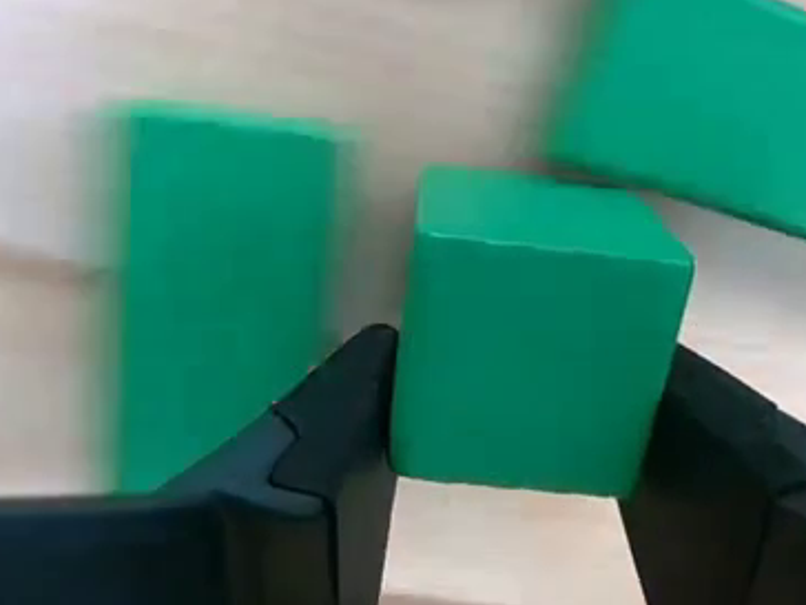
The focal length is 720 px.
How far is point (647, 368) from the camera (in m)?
0.08
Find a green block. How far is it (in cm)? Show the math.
Pixel: (550, 264)
Edges: (403, 318), (671, 352)
Apparent size = sqrt((671 - 403)**2 + (352 - 318)**2) = 270 px
Real size ~ 2.9 cm
Depth = focal length * real size / apparent size = 720 * 2.9 / 270 = 7.7 cm
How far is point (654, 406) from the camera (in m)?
0.08
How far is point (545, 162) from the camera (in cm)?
11.3
